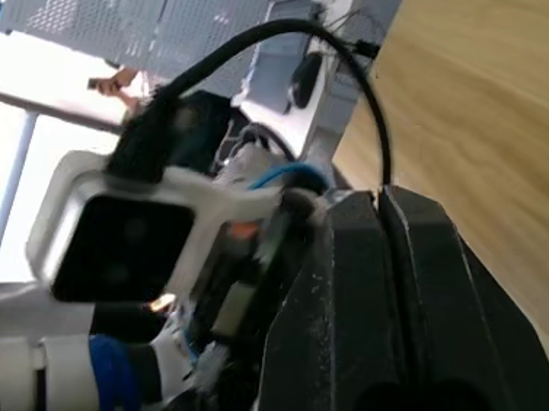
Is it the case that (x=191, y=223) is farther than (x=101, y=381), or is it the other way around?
(x=101, y=381)

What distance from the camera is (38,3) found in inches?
55.53

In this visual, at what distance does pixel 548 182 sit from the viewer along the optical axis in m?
0.413

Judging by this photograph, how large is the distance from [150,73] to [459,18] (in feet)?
3.673

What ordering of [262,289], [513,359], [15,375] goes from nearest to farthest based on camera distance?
1. [513,359]
2. [262,289]
3. [15,375]

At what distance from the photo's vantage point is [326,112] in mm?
957

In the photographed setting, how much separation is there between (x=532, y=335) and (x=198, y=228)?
0.511 ft

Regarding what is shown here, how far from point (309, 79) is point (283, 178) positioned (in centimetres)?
74.2

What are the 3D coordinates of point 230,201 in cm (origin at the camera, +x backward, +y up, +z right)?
(-21.4, 0.1, -1.6)

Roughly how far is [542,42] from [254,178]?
1.047 feet

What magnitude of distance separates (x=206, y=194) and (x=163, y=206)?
18 millimetres

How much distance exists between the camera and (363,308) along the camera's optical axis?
67 mm

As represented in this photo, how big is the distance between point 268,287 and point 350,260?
4.86 inches

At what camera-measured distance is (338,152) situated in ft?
2.494

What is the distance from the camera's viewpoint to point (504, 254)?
0.439 m

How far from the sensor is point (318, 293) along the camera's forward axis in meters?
0.071

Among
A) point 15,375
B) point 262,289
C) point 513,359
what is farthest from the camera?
point 15,375

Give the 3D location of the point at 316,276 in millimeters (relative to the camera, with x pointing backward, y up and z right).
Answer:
(-74, -9, 6)

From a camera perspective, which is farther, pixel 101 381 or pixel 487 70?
pixel 487 70

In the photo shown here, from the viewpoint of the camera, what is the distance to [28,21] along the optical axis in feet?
4.683

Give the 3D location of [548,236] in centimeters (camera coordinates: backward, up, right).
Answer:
(-40.3, -2.4, 20.1)

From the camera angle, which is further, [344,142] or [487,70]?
[344,142]

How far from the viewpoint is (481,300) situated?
68 mm
